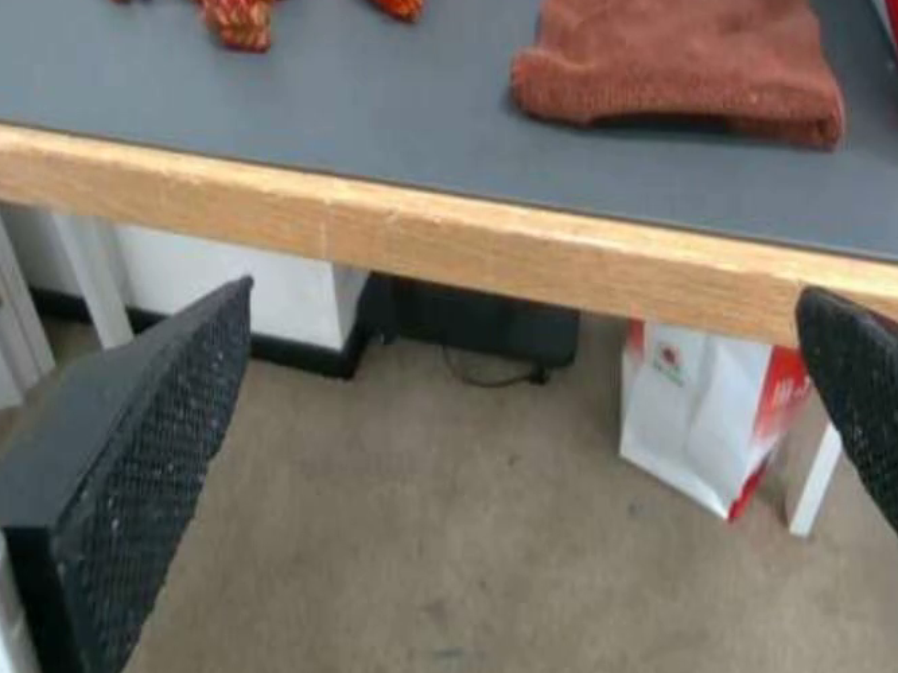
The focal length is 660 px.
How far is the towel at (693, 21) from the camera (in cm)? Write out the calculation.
Real span: about 12.9 cm
Opposite edges: (540, 8), (820, 33)
Span in the image = sqrt((820 - 540)^2 + (33 - 8)^2) = 281 px
Depth = focal length * real span / span in the image = 660 * 12.9 / 281 = 30.3 cm
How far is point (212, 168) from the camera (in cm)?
25.5
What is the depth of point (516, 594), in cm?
104.6
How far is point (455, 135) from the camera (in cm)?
26.8
